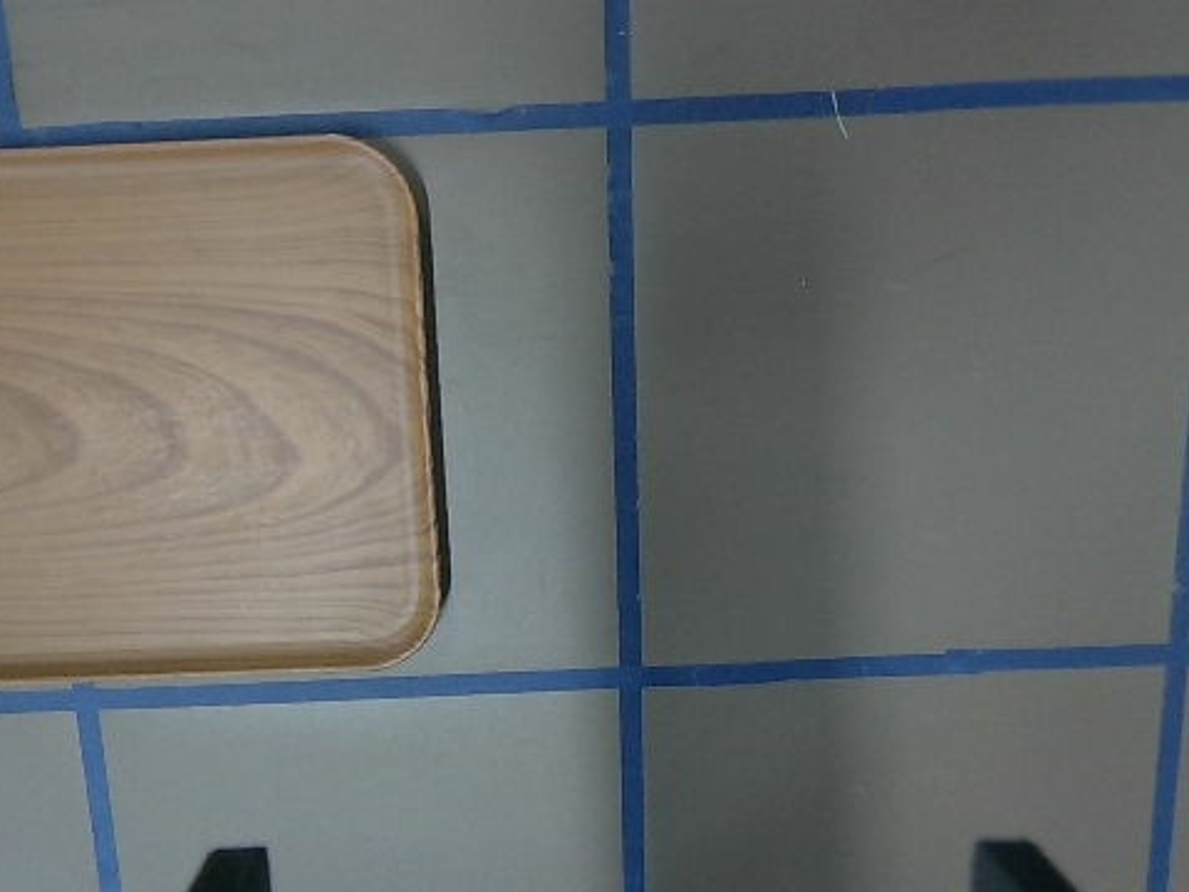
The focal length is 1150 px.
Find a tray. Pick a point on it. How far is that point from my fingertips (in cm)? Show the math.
Where the fingertips would meet: at (613, 871), depth ~ 16.0 cm
Tray: at (80, 407), depth ~ 47.6 cm
Ahead = object depth - fingertip depth = 47.6 - 16.0 = 31.6 cm
Right of the fingertips ~ -19.8 cm
Down from the fingertips ~ -7.8 cm
Straight-line distance = sqrt(ahead**2 + right**2 + down**2) = sqrt(31.6**2 + (-19.8)**2 + (-7.8)**2) = 38.1 cm
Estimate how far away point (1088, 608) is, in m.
0.497
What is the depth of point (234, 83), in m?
0.449
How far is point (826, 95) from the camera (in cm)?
45.0
